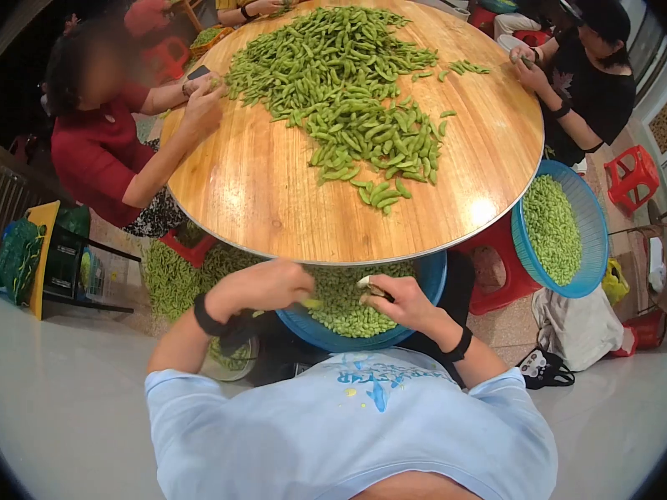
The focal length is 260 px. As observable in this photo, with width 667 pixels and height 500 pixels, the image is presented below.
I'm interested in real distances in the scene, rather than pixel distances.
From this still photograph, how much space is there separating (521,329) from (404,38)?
4.295 ft

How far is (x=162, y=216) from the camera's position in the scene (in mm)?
751

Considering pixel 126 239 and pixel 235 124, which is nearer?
pixel 235 124

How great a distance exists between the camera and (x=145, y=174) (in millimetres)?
472

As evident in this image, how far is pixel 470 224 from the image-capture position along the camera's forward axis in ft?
1.341

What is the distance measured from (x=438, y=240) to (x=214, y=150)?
20.47 inches

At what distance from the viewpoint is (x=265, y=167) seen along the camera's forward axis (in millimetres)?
490

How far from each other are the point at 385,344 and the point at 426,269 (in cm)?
22.1

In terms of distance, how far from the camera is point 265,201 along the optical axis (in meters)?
0.472

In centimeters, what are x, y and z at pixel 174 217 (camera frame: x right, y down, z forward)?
(-56.5, -11.1, 78.1)

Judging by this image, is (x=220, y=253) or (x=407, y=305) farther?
(x=220, y=253)

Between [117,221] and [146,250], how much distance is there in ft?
2.544

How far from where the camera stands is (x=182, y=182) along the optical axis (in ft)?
1.690

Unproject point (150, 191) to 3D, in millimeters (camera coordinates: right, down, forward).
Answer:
(-451, -139, 502)

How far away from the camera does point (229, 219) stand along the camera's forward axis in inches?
18.61

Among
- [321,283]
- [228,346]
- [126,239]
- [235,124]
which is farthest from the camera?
[126,239]

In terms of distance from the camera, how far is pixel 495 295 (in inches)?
30.91

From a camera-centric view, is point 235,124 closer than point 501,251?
Yes

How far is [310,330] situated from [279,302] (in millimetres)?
257

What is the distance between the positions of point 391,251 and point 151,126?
230.7 centimetres

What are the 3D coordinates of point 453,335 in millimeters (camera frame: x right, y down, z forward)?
(182, 131, 344)

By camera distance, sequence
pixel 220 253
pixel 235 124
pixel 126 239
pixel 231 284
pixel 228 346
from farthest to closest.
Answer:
pixel 126 239 > pixel 220 253 > pixel 235 124 > pixel 228 346 > pixel 231 284

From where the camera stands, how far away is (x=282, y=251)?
17.38 inches
